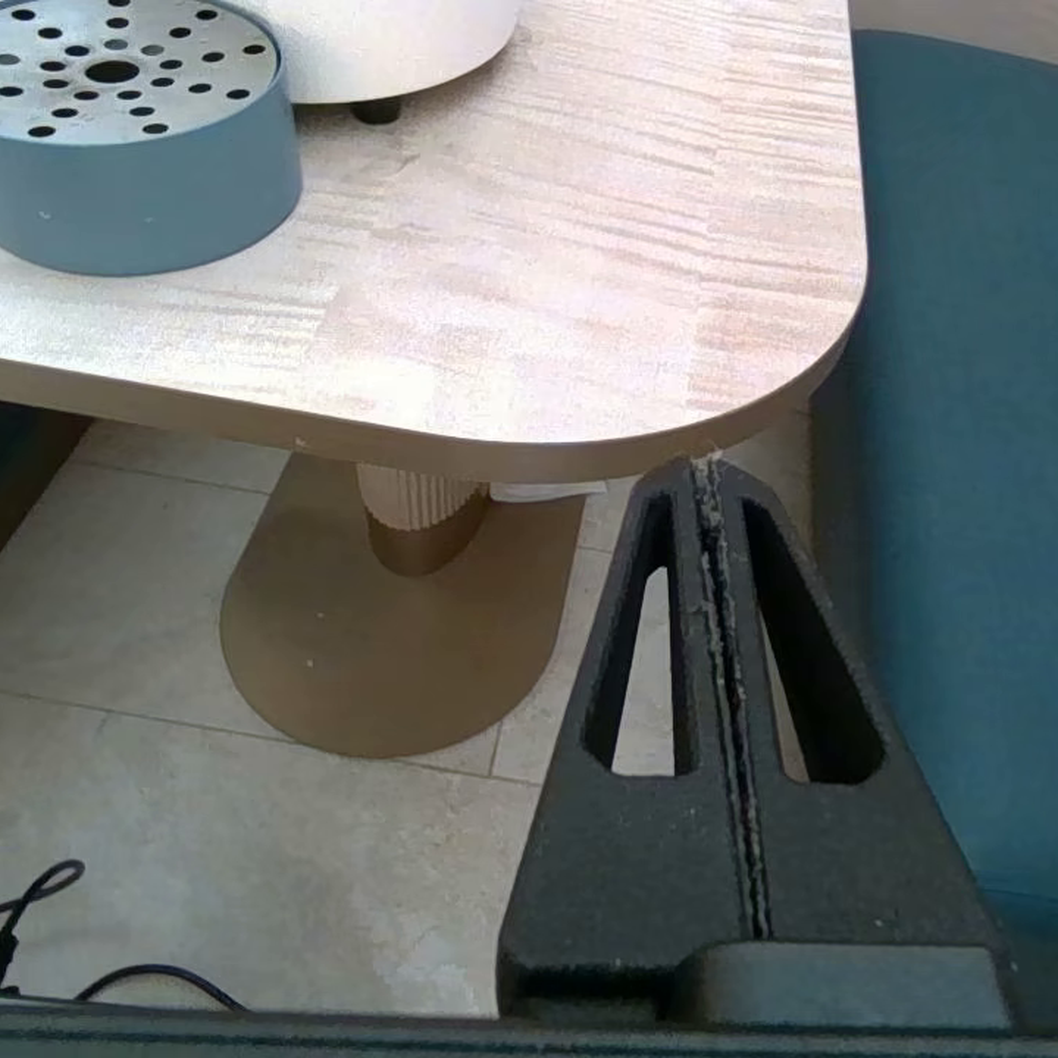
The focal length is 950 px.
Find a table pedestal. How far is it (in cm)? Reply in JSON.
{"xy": [382, 659], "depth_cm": 107.6}
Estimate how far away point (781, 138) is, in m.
0.455
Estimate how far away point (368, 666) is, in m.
1.069
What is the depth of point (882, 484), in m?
0.786
